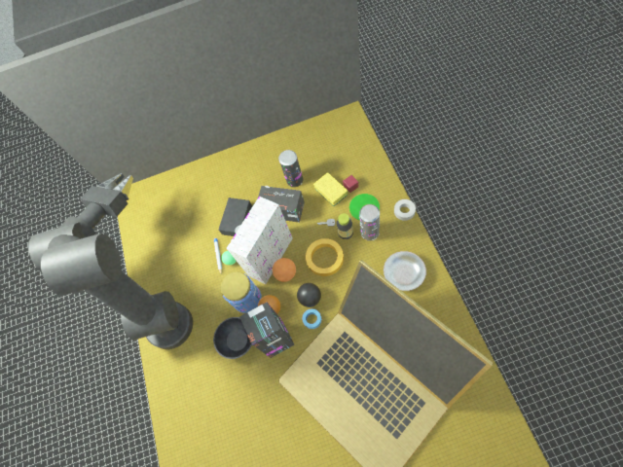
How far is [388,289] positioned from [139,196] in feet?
2.942

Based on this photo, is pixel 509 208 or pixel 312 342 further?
pixel 509 208

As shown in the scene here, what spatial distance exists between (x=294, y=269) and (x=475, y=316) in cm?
94.8

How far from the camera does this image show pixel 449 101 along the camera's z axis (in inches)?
88.97

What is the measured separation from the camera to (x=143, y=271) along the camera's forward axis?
1.338 meters

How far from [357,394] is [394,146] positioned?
4.596ft

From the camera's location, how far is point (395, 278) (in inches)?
48.16

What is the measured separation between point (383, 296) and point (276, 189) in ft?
1.546

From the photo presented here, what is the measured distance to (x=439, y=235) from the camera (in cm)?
196.8

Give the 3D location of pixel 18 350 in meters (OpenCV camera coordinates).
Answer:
(-1.327, 0.530, 2.003)

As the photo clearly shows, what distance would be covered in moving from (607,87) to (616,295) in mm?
1073

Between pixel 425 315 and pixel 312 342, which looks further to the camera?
pixel 312 342

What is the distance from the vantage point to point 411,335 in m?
1.037

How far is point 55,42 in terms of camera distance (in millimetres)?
1399

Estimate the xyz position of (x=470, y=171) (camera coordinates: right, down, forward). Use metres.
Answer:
(0.747, -0.290, 2.079)

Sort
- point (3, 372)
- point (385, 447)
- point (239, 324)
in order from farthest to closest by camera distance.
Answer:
1. point (3, 372)
2. point (239, 324)
3. point (385, 447)

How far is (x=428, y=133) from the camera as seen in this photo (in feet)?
7.205

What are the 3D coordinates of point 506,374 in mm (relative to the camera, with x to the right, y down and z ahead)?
(750, 540, 1702)

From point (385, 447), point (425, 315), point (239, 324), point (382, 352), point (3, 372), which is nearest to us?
point (425, 315)

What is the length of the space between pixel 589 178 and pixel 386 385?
151.5 centimetres

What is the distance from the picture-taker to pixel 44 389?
6.275 ft

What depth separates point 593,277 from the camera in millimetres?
1808

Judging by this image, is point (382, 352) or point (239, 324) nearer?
point (382, 352)
